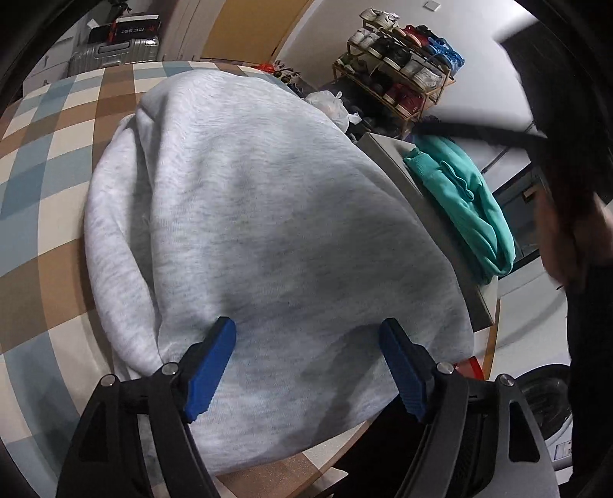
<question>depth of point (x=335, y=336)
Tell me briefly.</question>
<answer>Approximately 120mm.</answer>
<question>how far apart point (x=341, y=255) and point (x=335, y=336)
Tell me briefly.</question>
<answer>Roughly 45mm.</answer>
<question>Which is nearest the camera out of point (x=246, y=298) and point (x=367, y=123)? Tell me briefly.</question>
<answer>Point (x=246, y=298) is closer to the camera.</answer>
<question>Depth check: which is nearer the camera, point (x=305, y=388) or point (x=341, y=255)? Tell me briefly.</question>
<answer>Looks like point (x=305, y=388).</answer>
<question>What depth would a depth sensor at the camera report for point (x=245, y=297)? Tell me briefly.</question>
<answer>Close to 119mm.</answer>
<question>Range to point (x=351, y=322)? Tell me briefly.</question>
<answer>Roughly 122mm.</answer>
